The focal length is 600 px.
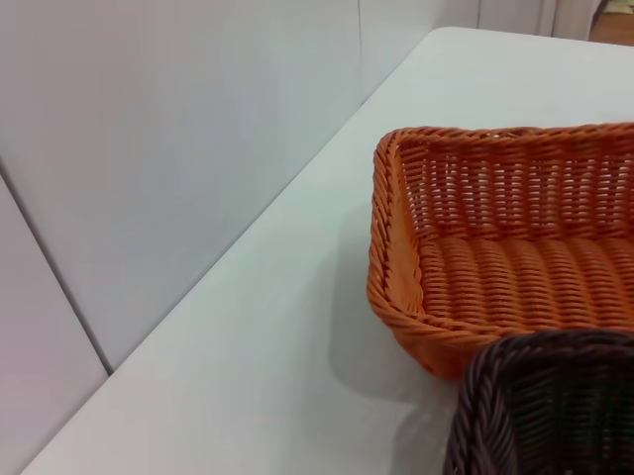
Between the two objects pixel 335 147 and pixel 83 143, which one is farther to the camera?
pixel 335 147

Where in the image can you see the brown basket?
(535, 406)

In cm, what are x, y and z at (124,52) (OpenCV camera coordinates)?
(-12.0, -12.1, 39.2)

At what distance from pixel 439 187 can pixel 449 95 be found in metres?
0.256

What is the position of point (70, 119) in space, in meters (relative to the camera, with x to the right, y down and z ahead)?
(-0.145, -0.073, 0.369)

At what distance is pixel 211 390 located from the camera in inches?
17.20

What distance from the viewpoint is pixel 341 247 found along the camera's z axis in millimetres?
545

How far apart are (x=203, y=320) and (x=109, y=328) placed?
0.245 feet

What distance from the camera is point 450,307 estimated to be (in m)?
0.474

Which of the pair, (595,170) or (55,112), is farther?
(595,170)

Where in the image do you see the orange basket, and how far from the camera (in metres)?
(515, 267), 0.499 metres

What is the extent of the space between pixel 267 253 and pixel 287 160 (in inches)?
4.67

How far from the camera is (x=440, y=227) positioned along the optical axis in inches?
21.36

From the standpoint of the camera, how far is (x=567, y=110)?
69.8cm

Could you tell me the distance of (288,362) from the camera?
45.1cm

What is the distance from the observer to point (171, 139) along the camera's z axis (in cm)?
45.2

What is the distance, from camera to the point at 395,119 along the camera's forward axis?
70.9 centimetres

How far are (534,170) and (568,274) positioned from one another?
3.75 inches

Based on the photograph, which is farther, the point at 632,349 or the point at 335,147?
the point at 335,147
